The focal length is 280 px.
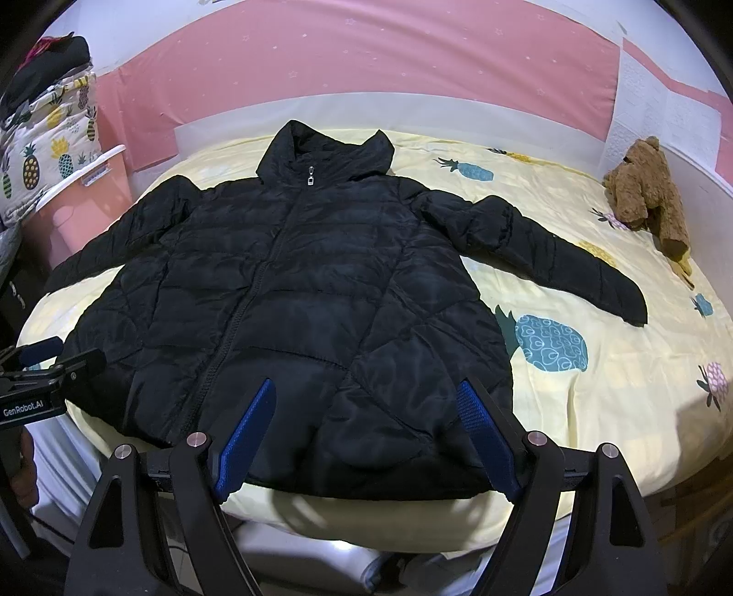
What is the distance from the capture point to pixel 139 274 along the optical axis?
293 mm

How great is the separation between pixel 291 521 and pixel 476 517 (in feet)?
0.457

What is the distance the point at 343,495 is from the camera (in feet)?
0.514

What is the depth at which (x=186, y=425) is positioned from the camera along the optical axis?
0.548 feet

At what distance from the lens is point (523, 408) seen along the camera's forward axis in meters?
0.232

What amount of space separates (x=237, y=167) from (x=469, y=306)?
73.2 centimetres

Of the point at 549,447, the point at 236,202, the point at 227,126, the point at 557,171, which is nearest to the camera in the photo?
the point at 549,447

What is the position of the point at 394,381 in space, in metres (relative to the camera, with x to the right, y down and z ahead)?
(0.024, 0.056, 0.215)

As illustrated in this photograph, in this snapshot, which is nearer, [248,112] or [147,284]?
[147,284]

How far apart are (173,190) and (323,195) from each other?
0.947 feet

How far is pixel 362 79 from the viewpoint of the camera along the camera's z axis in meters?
0.683

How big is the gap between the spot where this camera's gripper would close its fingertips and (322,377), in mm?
89

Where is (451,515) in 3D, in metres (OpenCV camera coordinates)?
(0.065, 0.153, 0.161)

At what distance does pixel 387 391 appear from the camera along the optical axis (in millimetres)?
210

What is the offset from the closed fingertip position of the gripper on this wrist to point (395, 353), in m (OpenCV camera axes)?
(0.025, 0.001, 0.101)

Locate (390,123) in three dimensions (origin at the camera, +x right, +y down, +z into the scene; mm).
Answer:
(87, -615, 791)

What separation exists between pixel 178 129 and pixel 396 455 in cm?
132.1

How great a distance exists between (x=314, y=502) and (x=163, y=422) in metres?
0.129

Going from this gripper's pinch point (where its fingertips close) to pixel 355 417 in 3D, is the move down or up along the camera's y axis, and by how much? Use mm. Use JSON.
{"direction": "down", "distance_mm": 41}

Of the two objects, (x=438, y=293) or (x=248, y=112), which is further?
(x=248, y=112)

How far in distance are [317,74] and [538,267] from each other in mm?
873

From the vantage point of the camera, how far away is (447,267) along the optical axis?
1.043ft

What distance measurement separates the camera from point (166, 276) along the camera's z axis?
0.298 m

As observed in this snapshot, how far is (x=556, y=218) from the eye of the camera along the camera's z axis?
526mm

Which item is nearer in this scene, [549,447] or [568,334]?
[549,447]

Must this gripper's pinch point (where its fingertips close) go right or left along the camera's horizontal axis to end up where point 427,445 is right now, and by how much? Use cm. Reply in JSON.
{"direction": "right", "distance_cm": 4.4}

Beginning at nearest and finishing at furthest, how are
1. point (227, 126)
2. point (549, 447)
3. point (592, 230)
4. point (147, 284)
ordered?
point (549, 447)
point (147, 284)
point (592, 230)
point (227, 126)
